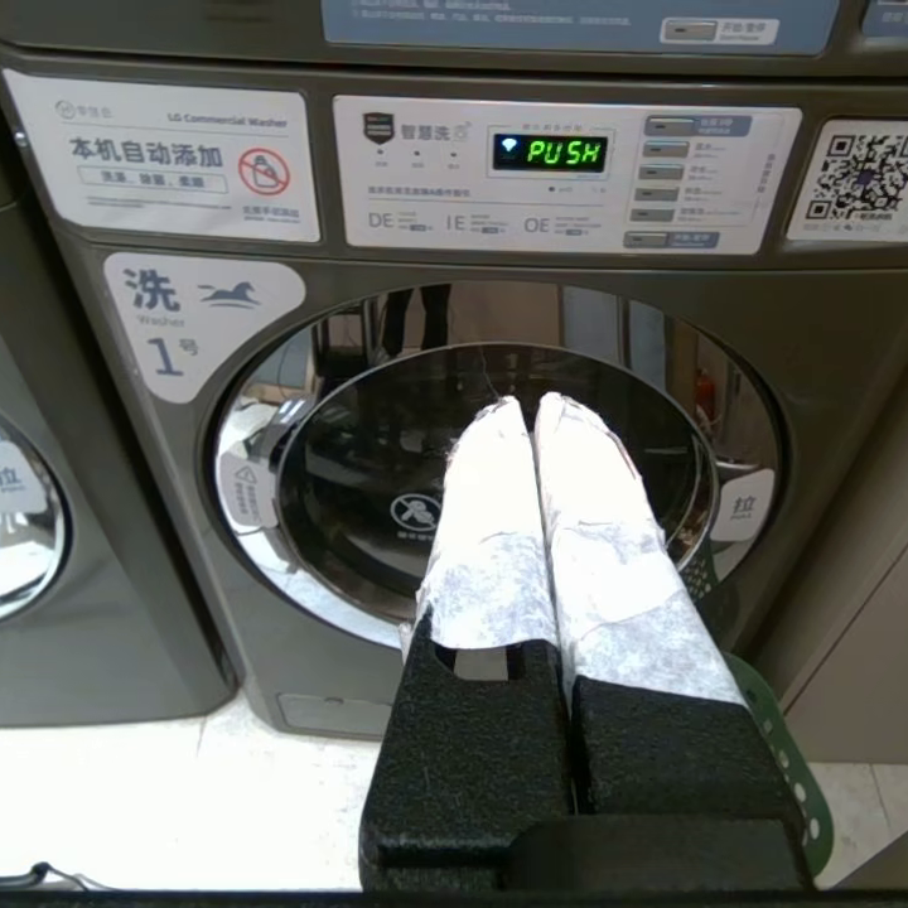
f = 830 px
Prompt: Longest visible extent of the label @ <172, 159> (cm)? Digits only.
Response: 18.6

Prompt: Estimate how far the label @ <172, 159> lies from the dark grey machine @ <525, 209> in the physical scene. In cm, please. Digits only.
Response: 22.9

